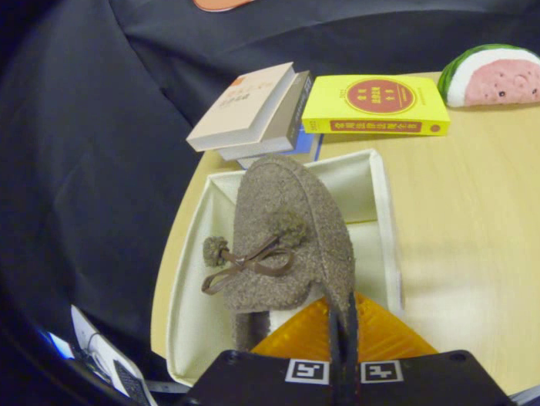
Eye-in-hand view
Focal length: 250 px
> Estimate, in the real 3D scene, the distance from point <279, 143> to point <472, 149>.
Point <279, 143> and point <472, 149> are 13.7 in apart.
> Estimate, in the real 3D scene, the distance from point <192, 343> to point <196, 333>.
Point <192, 343> and point <196, 333> are 0.6 in apart.
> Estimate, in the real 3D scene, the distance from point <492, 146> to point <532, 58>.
Point <492, 146> and point <532, 58> are 10.9 in apart.
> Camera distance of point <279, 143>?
From where the picture was taken, point <279, 143> is about 17.3 in away.
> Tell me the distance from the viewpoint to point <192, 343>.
The z-distance from the camera to point <192, 343> is 8.6 in.
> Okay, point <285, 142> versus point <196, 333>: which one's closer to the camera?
Of point <285, 142> and point <196, 333>, nearest the camera position is point <196, 333>.
